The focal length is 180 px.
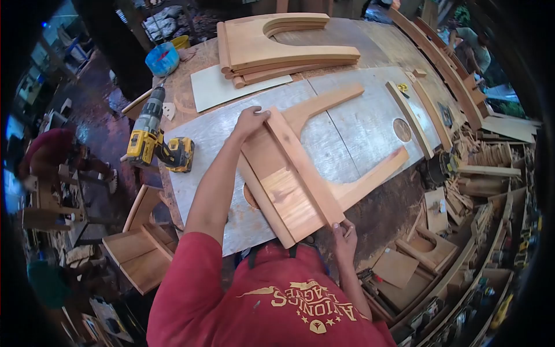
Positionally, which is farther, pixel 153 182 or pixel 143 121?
pixel 153 182

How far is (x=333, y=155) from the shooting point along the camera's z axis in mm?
575

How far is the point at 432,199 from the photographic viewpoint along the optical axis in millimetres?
1416

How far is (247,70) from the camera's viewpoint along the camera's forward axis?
0.565 meters

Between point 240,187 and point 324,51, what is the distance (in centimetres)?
58.8

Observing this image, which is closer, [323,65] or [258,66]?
[258,66]

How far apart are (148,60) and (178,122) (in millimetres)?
408

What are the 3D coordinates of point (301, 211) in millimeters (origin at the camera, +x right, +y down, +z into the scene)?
(68, 119, 496)

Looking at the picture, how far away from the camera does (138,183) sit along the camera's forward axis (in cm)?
151.5

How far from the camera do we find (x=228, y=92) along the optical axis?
0.609 meters

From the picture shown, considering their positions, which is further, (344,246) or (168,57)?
(168,57)

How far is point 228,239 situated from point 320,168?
36.3 centimetres

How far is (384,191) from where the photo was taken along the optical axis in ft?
4.716

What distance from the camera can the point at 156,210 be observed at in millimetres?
1349

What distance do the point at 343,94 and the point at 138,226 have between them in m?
1.349

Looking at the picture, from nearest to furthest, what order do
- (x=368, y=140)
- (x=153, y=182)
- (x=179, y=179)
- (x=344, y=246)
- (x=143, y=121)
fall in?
(x=143, y=121) → (x=344, y=246) → (x=179, y=179) → (x=368, y=140) → (x=153, y=182)

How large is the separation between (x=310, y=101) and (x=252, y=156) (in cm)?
29.4

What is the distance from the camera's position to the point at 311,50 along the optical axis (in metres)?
0.550

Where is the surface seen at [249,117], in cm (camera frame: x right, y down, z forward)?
(-7.7, -14.3, 46.5)

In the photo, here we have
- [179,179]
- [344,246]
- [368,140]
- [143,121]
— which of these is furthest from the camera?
[368,140]

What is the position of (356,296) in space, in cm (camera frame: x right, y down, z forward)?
(20.9, 33.1, 34.7)

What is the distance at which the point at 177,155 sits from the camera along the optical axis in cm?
47.6

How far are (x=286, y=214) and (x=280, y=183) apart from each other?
9.2 centimetres
